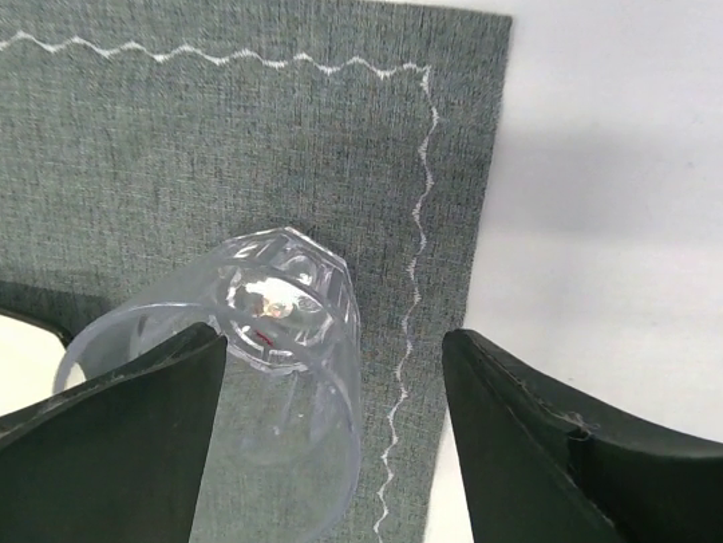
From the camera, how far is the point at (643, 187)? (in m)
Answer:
The point at (643, 187) lies at roughly 0.187 metres from the camera.
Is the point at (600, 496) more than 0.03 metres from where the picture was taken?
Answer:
Yep.
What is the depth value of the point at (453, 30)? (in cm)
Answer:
In this image, the depth of the point at (453, 30) is roughly 17.3 centimetres.
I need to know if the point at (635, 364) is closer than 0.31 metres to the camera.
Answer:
Yep.
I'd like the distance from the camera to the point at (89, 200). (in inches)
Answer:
The point at (89, 200) lies at roughly 8.2 inches from the camera.
